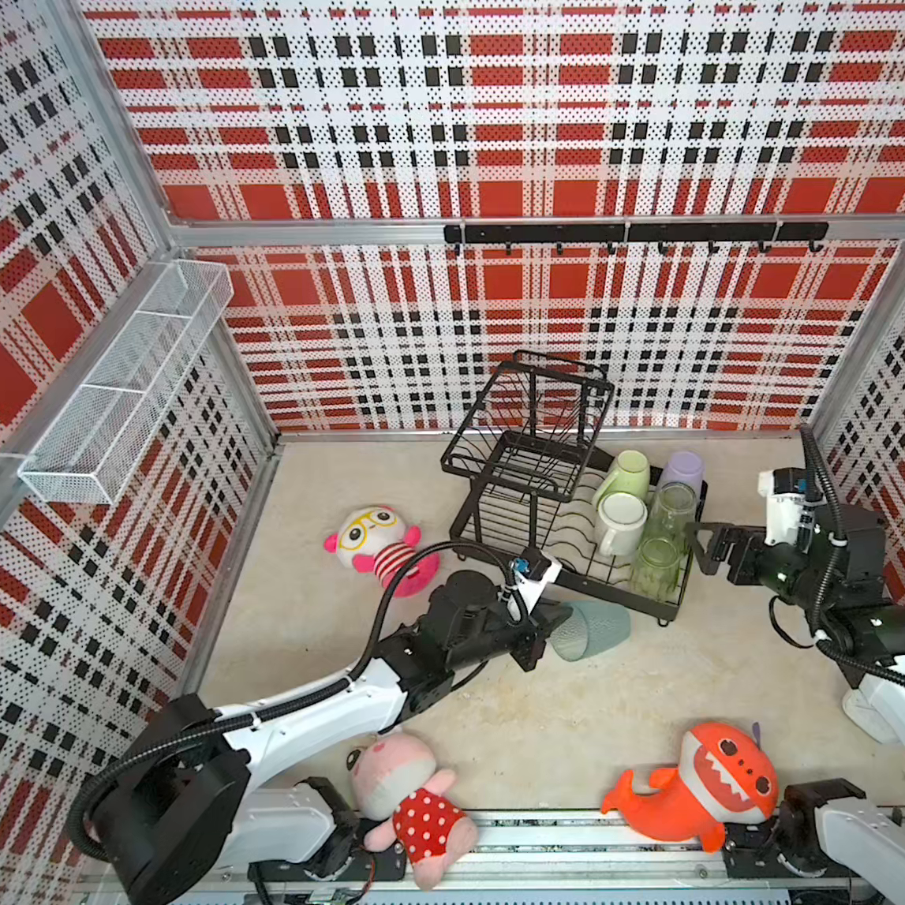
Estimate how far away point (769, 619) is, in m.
0.69
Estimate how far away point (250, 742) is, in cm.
45.4
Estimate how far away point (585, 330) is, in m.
1.10
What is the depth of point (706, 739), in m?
0.76
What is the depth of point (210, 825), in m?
0.41
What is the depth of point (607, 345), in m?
1.13
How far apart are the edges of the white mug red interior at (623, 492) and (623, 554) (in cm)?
10.6
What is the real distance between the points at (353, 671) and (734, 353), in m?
0.94
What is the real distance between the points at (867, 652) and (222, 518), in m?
1.06
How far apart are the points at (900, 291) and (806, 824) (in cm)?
84.2
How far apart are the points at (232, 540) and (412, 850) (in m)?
0.69
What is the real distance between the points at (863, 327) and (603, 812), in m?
0.94
